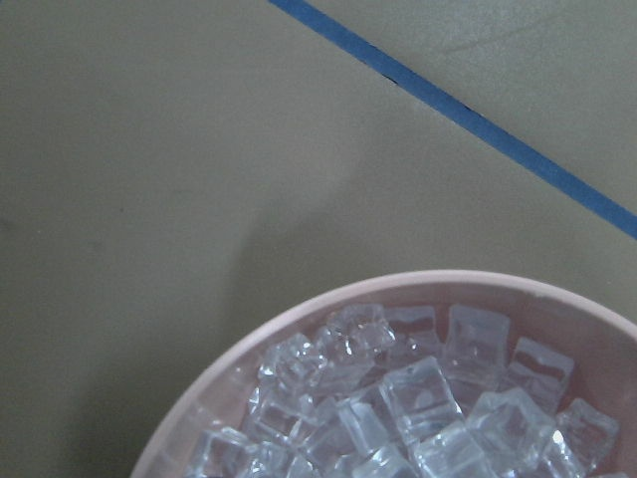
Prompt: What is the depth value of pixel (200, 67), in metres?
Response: 0.232 m

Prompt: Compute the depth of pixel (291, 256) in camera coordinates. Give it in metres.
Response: 0.231 m

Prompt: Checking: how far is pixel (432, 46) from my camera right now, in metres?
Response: 0.232 m

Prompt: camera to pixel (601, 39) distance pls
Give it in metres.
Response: 0.232 m

